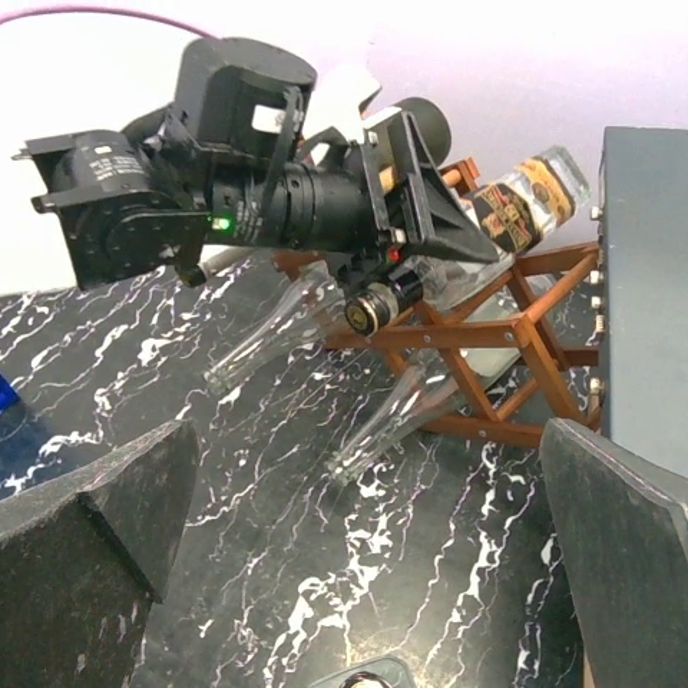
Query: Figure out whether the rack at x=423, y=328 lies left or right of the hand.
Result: right
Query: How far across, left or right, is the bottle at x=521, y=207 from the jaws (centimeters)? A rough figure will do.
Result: right: 12
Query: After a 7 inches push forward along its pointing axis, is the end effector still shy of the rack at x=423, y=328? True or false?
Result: true
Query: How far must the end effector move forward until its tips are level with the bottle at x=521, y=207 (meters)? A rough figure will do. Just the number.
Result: 0.32
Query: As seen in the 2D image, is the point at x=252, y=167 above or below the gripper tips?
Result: above
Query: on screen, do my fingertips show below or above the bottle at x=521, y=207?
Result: below
